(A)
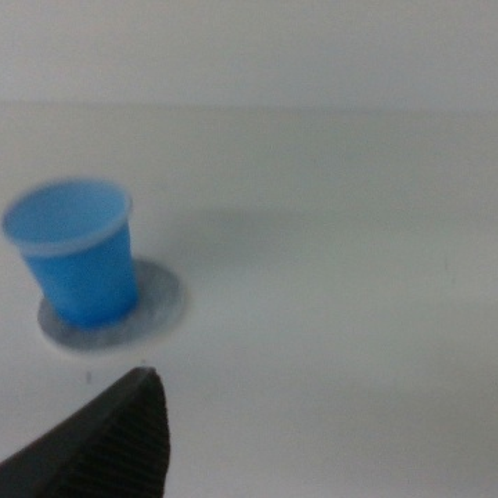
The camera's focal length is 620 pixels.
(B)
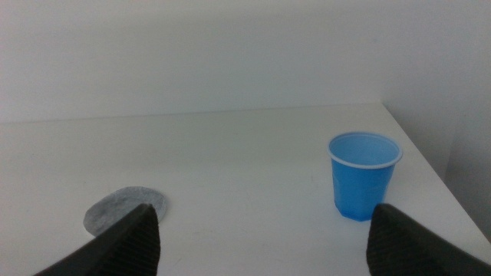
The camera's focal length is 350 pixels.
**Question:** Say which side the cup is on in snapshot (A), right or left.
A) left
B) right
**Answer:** A) left

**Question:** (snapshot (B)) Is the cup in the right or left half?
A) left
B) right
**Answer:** B) right

